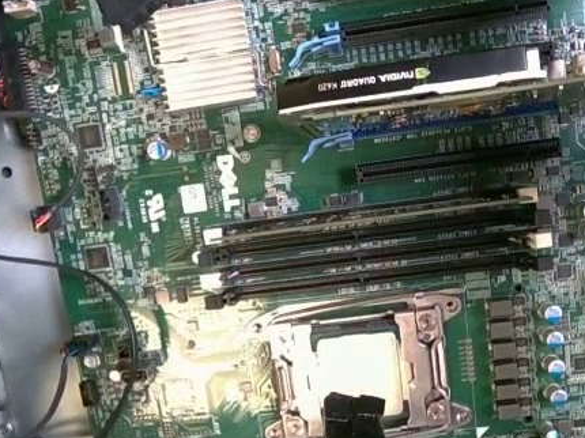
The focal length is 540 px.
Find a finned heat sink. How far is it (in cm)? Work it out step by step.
Pixel: (200, 51)
Edge pixels: (195, 4), (212, 105)
Size in pixels = √((212 - 195)² + (105 - 4)²) = 102 px
Real size ≈ 4.4 cm
Depth = focal length × real size / size in pixels = 540 × 4.4 / 102 = 23.3 cm
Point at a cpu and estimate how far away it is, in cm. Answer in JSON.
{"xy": [359, 365], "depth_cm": 25.9}
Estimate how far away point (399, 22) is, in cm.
23.0
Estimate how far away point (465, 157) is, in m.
0.238
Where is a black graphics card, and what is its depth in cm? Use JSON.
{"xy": [418, 78], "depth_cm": 17.6}
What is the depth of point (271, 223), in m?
0.250
